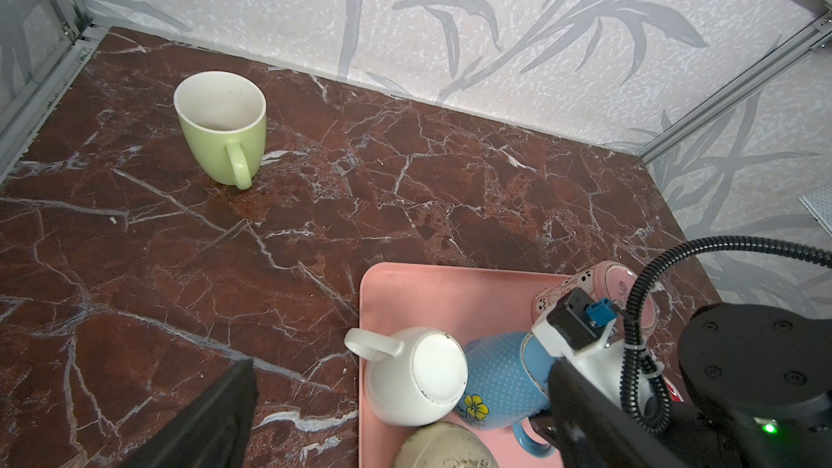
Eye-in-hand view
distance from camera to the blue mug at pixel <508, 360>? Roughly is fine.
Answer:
That's 11 in.
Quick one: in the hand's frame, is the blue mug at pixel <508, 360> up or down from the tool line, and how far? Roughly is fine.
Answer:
The up/down offset of the blue mug at pixel <508, 360> from the tool axis, in the gripper's frame, is 6 in down.
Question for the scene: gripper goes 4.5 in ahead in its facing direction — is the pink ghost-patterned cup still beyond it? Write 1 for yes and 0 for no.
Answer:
1
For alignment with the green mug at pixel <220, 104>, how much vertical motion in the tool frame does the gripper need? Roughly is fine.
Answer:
Go 1 in up.
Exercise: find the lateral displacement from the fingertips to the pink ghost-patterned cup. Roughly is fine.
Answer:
It's 9 in right.
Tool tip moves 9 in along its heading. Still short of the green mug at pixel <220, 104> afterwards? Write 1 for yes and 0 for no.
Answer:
1
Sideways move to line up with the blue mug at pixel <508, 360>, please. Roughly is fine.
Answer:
4 in right to line up with the blue mug at pixel <508, 360>.
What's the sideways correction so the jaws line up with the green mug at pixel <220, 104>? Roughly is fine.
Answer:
8 in left or so.
